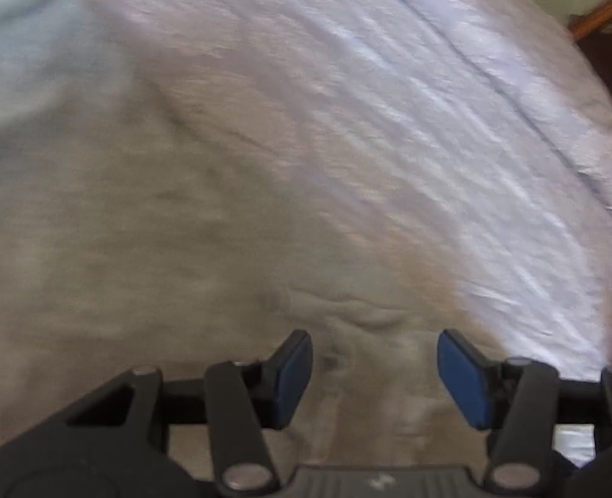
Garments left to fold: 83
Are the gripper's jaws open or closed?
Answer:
Open
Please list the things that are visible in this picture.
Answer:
A black gripper with blue finger pads, a khaki-coloured cloth item, and a pale patterned fabric are visible.
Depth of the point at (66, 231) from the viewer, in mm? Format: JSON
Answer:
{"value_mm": 175}
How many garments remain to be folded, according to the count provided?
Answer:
83 garments
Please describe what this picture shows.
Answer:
The picture shows an open black gripper with blue pads above a wrinkled khaki-coloured cloth item lying on a pale, patterned fabric.
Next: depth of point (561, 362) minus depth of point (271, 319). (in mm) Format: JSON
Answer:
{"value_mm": 243}
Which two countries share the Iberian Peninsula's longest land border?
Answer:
Spain and Portugal share the longest land border on the Iberian Peninsula.
